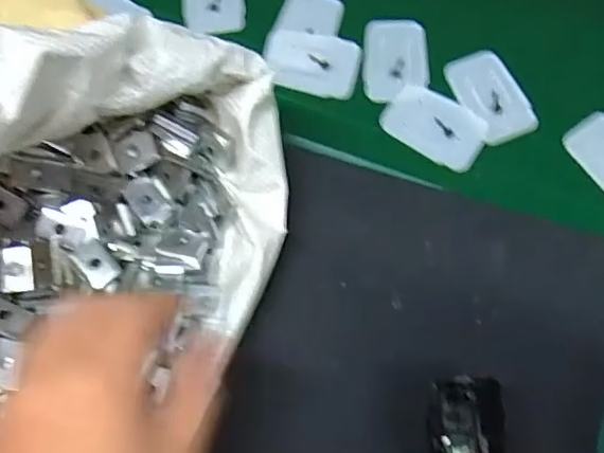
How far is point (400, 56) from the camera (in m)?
0.453
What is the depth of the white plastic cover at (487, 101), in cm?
44.3
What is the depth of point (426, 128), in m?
0.433
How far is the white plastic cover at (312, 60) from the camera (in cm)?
45.6
